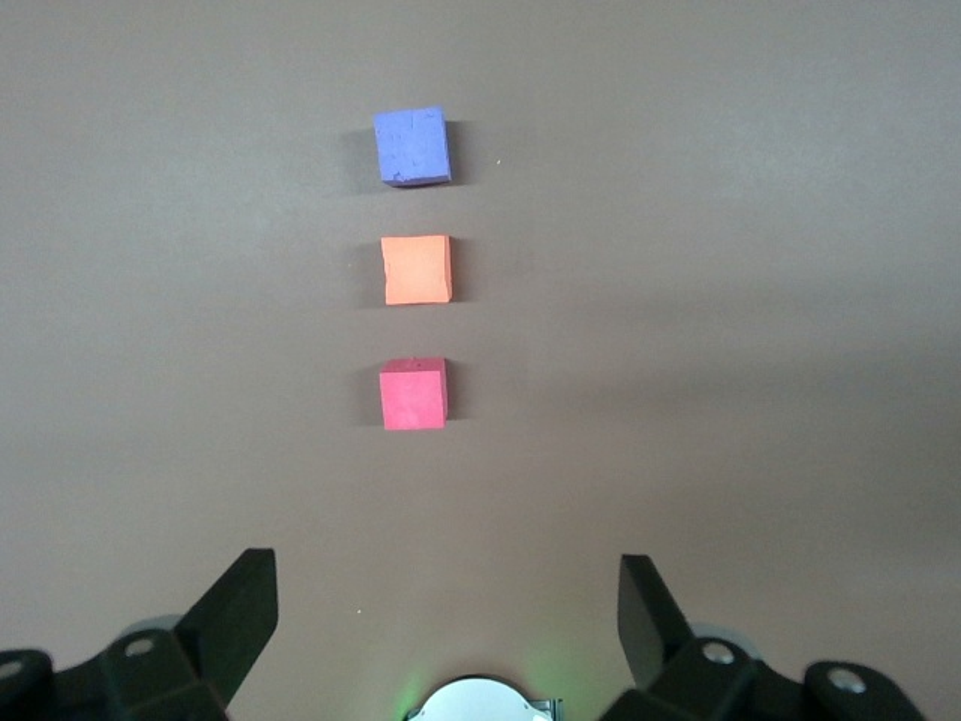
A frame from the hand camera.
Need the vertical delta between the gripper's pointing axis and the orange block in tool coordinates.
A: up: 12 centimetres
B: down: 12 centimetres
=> A
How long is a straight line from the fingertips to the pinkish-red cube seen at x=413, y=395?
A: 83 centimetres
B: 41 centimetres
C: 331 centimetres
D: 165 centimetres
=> B
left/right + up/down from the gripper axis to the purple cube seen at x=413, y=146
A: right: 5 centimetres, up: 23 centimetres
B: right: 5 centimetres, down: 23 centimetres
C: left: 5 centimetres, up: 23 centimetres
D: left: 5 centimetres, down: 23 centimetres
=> C
